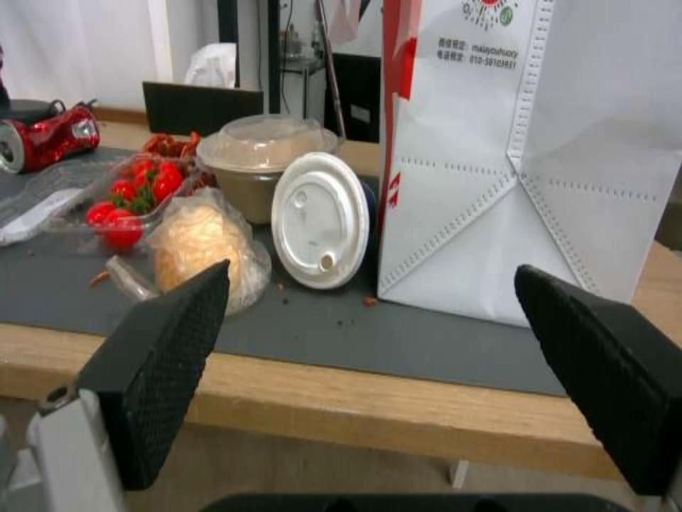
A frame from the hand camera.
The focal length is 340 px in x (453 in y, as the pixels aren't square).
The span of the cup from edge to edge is 3.6 inches.
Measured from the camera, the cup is 11.7 inches away.
